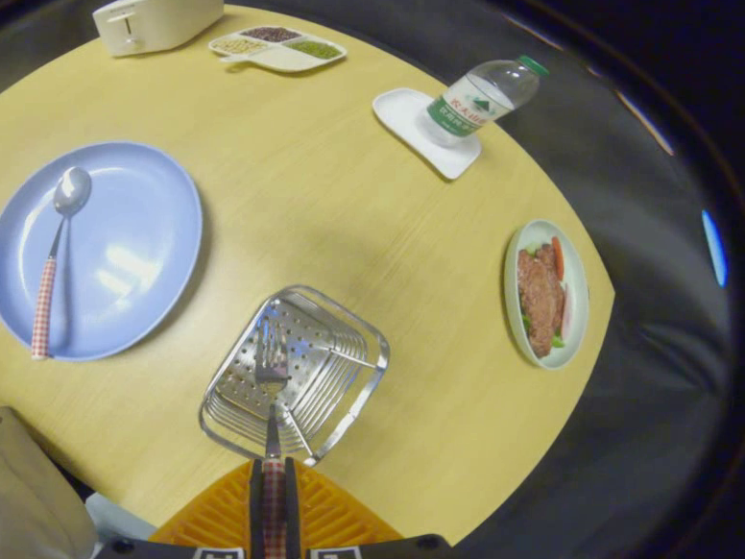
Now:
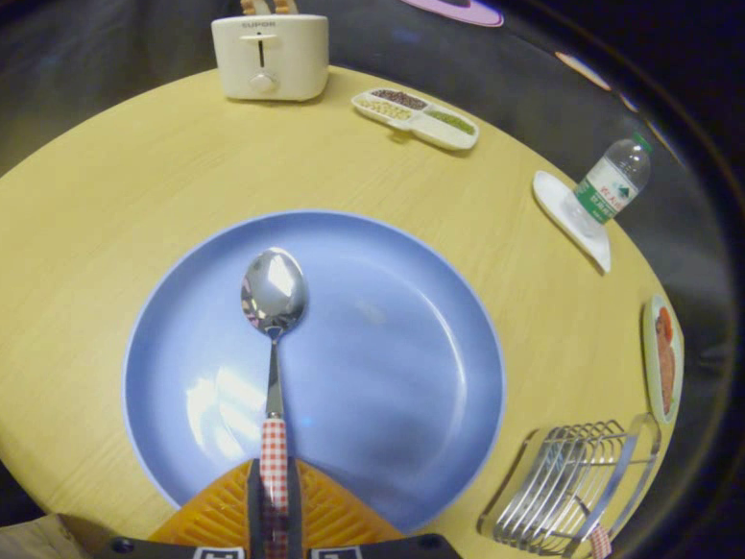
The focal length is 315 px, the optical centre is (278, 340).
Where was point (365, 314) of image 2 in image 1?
[129, 212]
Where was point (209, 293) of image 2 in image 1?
[45, 210]
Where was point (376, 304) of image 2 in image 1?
[138, 205]
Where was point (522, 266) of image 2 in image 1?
[309, 168]
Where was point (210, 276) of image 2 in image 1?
[46, 200]
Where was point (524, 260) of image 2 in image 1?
[314, 163]
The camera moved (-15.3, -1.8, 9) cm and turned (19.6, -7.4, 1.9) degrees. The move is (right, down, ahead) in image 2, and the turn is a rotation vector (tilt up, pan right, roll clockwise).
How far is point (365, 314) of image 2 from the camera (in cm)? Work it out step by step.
Match in image 1: (129, 212)
Lens distortion: too large to triangulate
Depth ≈ 18.6 cm
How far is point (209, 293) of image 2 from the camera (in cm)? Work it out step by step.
Match in image 1: (45, 210)
Lens distortion: too large to triangulate
Depth ≈ 18.7 cm
